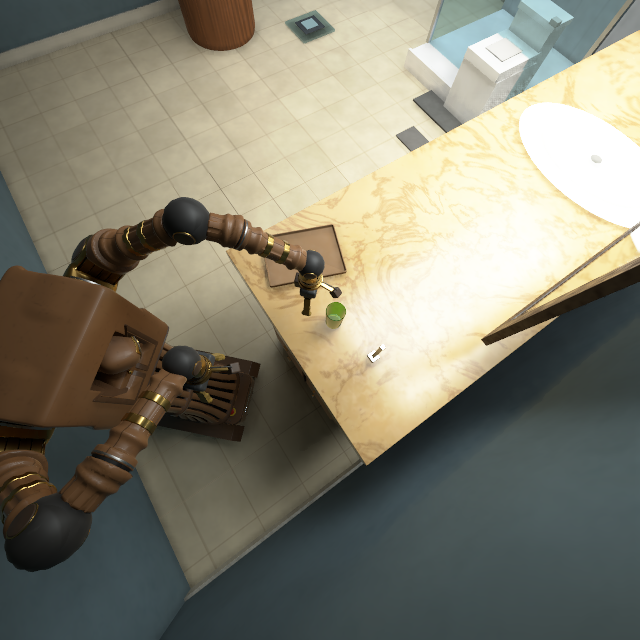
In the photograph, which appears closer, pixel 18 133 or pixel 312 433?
pixel 312 433

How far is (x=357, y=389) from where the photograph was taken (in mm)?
1047

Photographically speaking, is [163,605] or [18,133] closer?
[163,605]

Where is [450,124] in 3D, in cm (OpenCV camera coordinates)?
(114.7, -171.8, 267.7)

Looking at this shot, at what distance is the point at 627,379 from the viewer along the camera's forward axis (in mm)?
770

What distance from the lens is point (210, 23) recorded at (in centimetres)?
269.2

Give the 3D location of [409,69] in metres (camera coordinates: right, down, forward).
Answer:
(0.847, -2.371, 2.884)

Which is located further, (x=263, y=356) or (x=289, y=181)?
(x=289, y=181)

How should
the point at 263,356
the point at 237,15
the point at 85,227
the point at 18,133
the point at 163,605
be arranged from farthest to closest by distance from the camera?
the point at 237,15, the point at 18,133, the point at 85,227, the point at 263,356, the point at 163,605

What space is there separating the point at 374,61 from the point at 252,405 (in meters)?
3.328

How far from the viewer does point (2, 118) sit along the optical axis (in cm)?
254.5

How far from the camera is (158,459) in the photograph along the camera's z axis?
1.785 m

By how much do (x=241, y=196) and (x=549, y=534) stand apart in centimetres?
250.6

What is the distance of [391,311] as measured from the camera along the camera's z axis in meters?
1.142

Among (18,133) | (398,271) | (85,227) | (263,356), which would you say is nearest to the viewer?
(398,271)

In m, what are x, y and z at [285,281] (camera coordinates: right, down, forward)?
(-0.131, -0.147, 1.160)

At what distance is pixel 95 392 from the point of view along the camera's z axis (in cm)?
70.8

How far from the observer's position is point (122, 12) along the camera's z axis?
9.417 ft

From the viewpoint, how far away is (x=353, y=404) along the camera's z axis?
103.1cm

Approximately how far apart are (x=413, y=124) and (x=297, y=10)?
6.071ft

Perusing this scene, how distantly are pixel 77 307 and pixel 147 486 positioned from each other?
152.9 cm

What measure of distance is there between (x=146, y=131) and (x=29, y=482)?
2.929 metres

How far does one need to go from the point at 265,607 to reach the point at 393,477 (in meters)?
0.593
